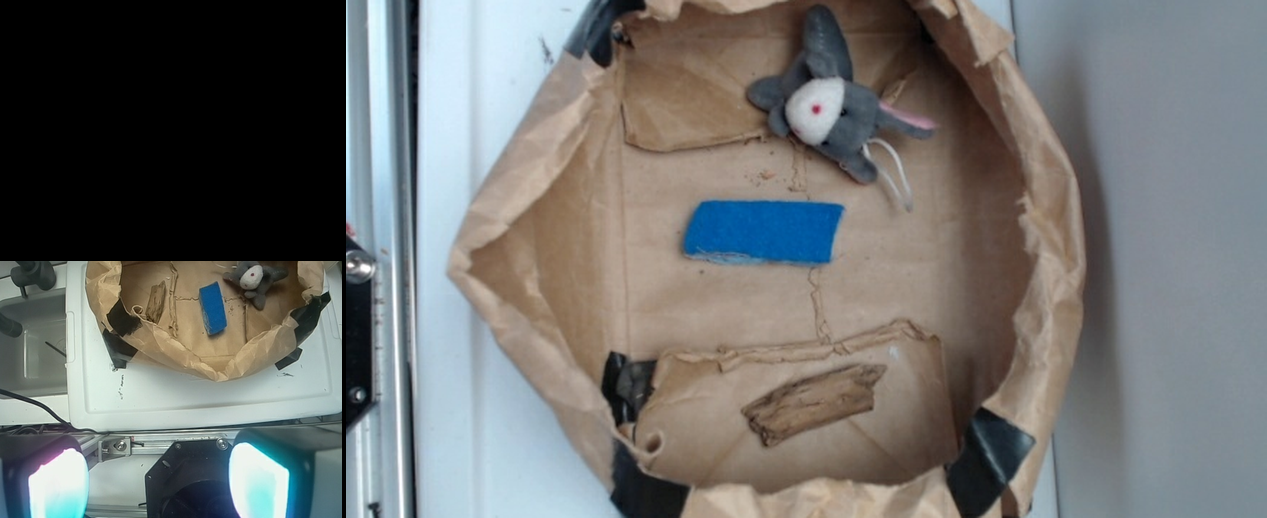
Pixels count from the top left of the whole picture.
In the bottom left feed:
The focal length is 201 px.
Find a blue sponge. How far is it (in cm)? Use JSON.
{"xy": [212, 307], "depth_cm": 27.1}
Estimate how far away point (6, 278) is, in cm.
39.7
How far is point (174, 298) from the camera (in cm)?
29.4
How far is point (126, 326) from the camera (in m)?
0.18
